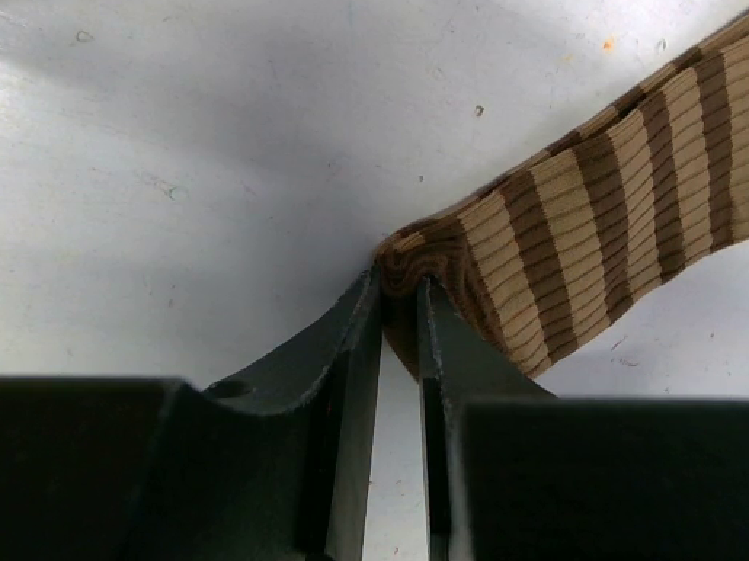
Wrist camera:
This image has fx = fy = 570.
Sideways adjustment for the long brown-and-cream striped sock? right by 106 millimeters
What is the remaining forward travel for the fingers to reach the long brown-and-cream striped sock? 58 millimeters
